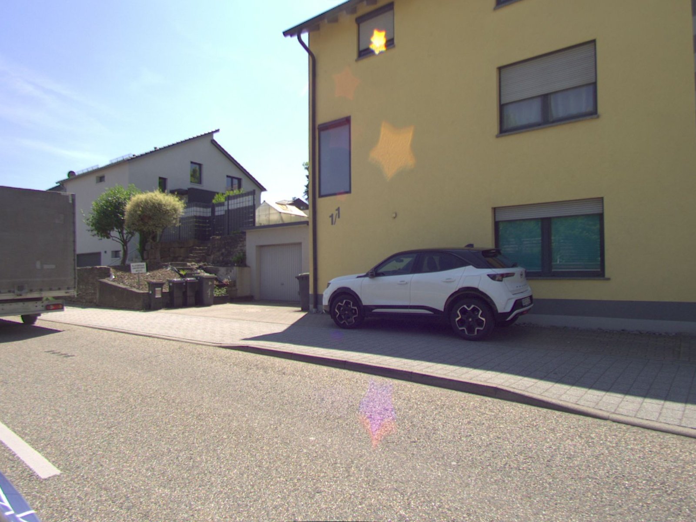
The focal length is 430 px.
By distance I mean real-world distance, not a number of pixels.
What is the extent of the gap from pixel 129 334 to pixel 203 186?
22.6 metres

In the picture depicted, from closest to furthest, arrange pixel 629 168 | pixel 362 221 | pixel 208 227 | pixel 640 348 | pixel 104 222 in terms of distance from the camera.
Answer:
1. pixel 640 348
2. pixel 629 168
3. pixel 362 221
4. pixel 104 222
5. pixel 208 227

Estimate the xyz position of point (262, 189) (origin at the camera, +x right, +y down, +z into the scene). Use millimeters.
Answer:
(-6846, -5513, 34359)

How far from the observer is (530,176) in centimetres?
874

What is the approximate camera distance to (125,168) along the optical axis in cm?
2589

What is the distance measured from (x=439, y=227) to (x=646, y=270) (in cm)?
388

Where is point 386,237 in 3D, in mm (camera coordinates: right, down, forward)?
(931, -568, 10643)

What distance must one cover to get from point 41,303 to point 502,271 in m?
9.89

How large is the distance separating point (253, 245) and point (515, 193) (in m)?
10.9

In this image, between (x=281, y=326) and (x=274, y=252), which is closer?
(x=281, y=326)

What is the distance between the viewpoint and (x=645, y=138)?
7682mm

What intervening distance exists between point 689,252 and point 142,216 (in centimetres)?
1738

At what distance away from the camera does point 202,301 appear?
14774 millimetres

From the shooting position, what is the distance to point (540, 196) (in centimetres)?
864

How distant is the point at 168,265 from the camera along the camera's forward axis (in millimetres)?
17863

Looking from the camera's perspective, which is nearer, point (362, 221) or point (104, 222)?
point (362, 221)

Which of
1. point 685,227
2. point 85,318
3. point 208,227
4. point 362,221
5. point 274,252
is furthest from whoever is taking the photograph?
point 208,227

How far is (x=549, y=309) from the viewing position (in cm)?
848

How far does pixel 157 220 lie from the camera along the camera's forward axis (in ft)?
58.0

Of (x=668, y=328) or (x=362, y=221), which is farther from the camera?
(x=362, y=221)

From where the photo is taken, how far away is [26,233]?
897 centimetres

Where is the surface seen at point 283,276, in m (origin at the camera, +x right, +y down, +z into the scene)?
(-2.45, 0.57, 16.42)

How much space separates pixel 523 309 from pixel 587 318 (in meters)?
1.84
